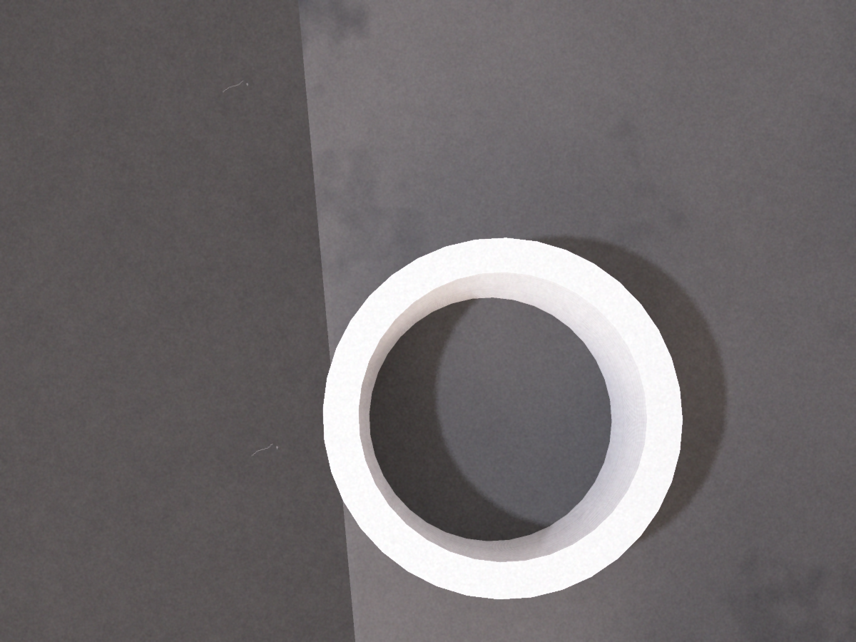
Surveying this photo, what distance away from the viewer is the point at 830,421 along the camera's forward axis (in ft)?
0.972

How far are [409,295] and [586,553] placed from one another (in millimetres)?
82

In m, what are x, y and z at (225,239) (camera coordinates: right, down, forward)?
(-0.200, -0.081, 0.935)

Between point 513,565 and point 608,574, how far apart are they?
5.9 cm

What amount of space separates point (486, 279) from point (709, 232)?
0.085 metres

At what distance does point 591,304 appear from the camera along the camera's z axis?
0.830 ft

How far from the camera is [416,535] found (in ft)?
0.803

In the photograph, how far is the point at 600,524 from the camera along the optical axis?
24.5 cm

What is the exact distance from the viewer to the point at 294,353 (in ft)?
3.025

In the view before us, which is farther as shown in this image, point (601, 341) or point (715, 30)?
point (715, 30)

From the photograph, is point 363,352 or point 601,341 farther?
point 601,341

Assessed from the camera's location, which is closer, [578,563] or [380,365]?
[578,563]

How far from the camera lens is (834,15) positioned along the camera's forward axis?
0.312 m

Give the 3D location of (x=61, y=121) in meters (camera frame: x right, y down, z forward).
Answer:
(-0.368, -0.200, 0.949)

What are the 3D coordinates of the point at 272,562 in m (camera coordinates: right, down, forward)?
(-0.148, 0.230, 0.899)

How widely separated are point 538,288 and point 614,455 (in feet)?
0.186

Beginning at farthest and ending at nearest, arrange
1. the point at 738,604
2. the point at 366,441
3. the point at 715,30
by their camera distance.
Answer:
the point at 715,30 > the point at 738,604 > the point at 366,441

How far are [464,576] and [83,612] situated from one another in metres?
0.760

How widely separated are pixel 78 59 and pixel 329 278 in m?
0.772

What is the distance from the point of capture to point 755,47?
12.23 inches

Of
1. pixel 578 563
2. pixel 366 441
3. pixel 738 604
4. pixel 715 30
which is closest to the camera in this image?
pixel 578 563

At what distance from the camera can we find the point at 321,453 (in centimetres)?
91.1

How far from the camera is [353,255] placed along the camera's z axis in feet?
0.992
